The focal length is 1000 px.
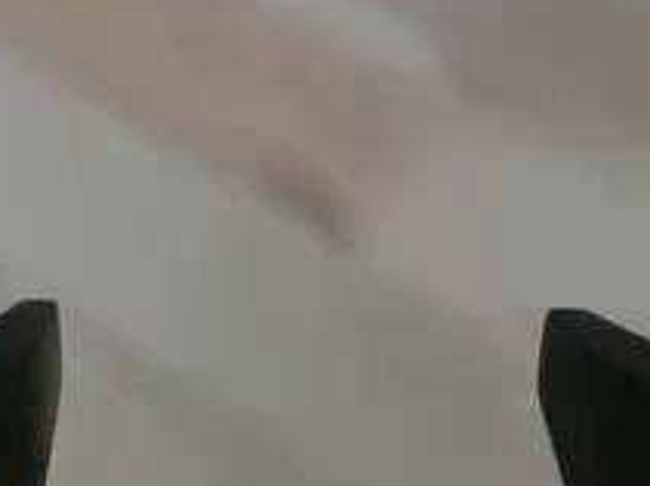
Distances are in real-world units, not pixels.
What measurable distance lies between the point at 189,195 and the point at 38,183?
3.4 cm

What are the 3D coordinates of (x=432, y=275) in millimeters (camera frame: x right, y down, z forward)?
(22, 6, 212)

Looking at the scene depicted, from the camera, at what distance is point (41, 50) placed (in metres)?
0.212

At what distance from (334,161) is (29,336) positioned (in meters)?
0.125

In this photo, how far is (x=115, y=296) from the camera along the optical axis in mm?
218

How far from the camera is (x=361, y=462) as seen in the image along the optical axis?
0.219 metres

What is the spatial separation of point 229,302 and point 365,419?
0.038m

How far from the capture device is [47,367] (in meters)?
0.101

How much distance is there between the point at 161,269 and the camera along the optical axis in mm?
216

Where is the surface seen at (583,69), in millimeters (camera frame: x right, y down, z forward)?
(51, -35, 205)

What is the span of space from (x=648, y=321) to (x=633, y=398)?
5.02 inches

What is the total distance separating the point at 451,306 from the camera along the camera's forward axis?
0.699 feet

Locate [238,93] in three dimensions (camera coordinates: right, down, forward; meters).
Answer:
(-0.019, -0.032, 0.210)

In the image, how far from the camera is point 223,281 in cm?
21.6

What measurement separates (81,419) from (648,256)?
125 millimetres

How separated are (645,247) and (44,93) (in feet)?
0.426

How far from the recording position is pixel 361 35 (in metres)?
0.207

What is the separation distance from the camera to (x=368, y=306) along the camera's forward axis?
21.4cm
